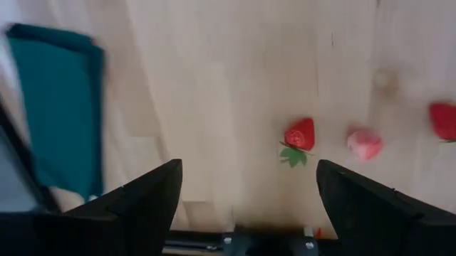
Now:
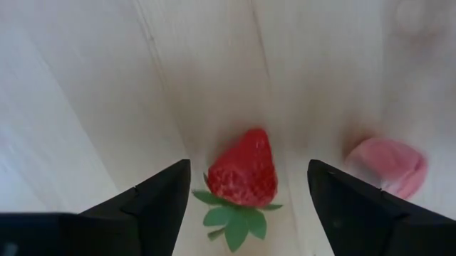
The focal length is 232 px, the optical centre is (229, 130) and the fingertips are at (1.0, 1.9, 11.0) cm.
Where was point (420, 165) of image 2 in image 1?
[378, 142]
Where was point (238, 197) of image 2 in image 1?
[298, 142]
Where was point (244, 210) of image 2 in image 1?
[298, 151]
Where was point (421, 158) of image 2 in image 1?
[379, 140]
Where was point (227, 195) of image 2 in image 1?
[294, 141]
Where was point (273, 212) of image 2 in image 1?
[311, 156]
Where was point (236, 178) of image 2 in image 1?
[299, 135]
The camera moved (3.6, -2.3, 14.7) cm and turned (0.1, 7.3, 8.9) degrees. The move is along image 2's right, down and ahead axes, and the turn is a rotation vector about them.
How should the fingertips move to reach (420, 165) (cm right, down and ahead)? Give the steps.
Match in image 1: (378, 142)
Lens distortion: small
Without the rotation = (378, 142) rotated by (-0.1, -7.3, -8.9) degrees = (339, 122)
Disparity in x = 339 - 420 = -81 px
Pixels from centre = 339 - 229 = 110 px
Depth = (focal length * move right - pixels from centre * move ahead) / disparity = (232 * 3.6 - 110 * 14.7) / (-81) = (835.2 - 1617) / (-81) = -781.8 / (-81) = 9.7 cm
Right of the camera = (x - centre x) * depth / focal length = (420 - 229) * 9.7 / 232 = 8.0 cm
Down from the camera = (y - centre y) * depth / focal length = (165 - 130) * 9.7 / 232 = 1.5 cm
From the fingertips = (right, down, depth) - fingertips = (8.0, 1.5, 9.7) - (1.0, 1.9, 11.0) = (7.0, -0.4, -1.3) cm
If I closed now, would that point be between the fingertips? no
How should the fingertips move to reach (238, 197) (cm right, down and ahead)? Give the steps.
Match in image 1: (298, 142)
Lens distortion: small
Without the rotation = (298, 142) rotated by (-0.1, -7.3, -8.9) degrees = (268, 134)
Disparity in y = 134 - 197 = -63 px
Pixels from centre = 134 - 130 = 4 px
Depth = (focal length * move down - pixels from centre * move ahead) / disparity = (232 * (-2.3) - 4 * 14.7) / (-63) = (-533.6 - 58.8) / (-63) = -592.4 / (-63) = 9.4 cm
Right of the camera = (x - centre x) * depth / focal length = (238 - 229) * 9.4 / 232 = 0.4 cm
Down from the camera = (y - centre y) * depth / focal length = (197 - 130) * 9.4 / 232 = 2.7 cm
From the fingertips = (right, down, depth) - fingertips = (0.4, 2.7, 9.4) - (1.0, 1.9, 11.0) = (-0.6, 0.8, -1.6) cm
If I closed now, would that point be between the fingertips? yes
